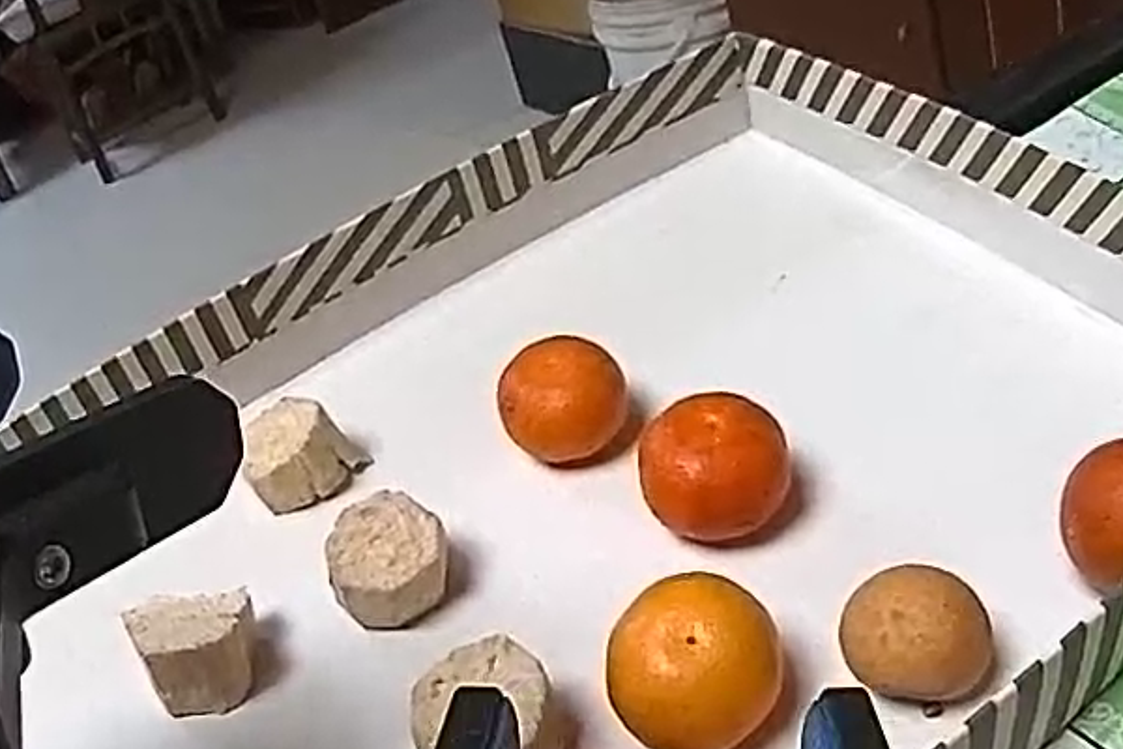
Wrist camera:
Question: The tray at column 947, row 308 needs to end up where the tan round fruit at column 916, row 637 is; how far left/right, up/down and forward/back should it go by the camera's axes? (in cm) Use signs: + is right and up and forward.
Answer: -3.2, -7.0, -9.7

Question: Is the tan round fruit at column 916, row 637 over 1.5 cm across?
Answer: Yes.

